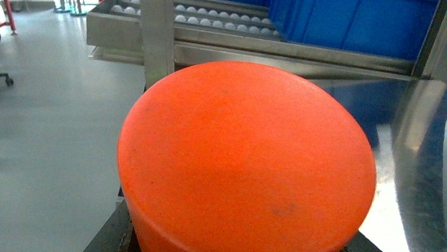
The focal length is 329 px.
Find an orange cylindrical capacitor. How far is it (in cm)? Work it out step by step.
Position in the image: (247, 170)
Edges: (122, 189), (374, 189)
Apparent size = 374 − 122 = 252 px
Physical size ≈ 4.9 cm
Depth = focal length × physical size ÷ apparent size = 329 × 4.9 ÷ 252 = 6.4 cm
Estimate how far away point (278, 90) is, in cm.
6.8
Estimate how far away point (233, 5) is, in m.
1.149
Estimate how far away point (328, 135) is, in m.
0.064
